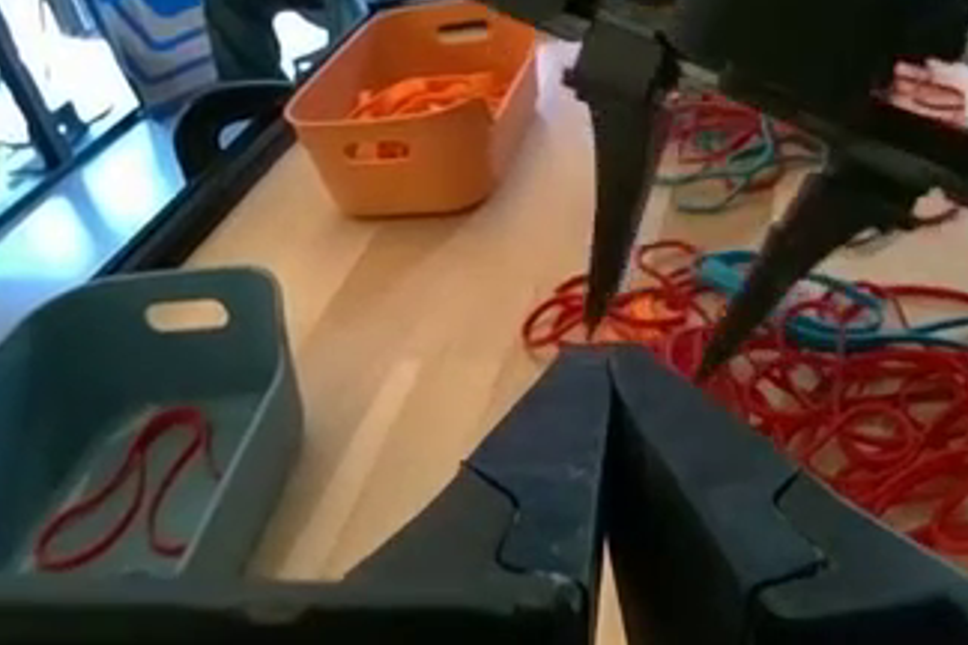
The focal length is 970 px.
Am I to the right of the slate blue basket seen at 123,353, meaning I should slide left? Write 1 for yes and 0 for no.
1

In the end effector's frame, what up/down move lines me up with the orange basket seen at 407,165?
7.7 cm down.

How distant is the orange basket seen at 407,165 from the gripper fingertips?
35.7 cm.

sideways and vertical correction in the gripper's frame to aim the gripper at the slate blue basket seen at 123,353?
16.3 cm to the left and 12.0 cm down.

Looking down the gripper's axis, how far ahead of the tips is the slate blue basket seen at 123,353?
23.4 cm.

